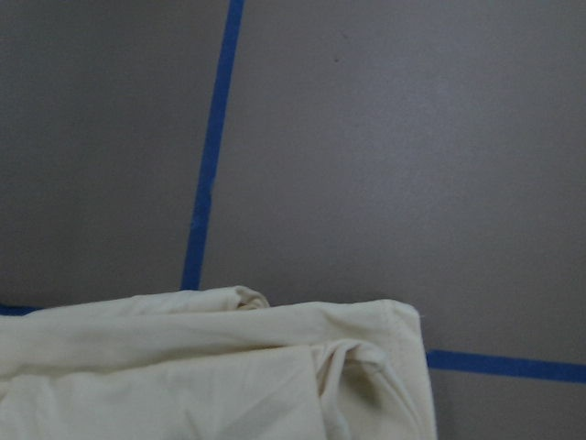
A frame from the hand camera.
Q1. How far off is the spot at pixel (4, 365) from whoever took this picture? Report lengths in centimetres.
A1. 20.5 centimetres

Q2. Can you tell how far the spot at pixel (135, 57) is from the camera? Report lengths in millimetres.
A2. 281 millimetres

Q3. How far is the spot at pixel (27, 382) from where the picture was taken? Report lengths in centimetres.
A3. 20.4 centimetres

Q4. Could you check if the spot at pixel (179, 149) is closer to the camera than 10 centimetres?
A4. no

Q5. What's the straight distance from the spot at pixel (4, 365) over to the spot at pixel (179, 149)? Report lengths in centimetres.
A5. 14.6 centimetres

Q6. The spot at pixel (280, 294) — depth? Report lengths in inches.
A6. 9.4 inches

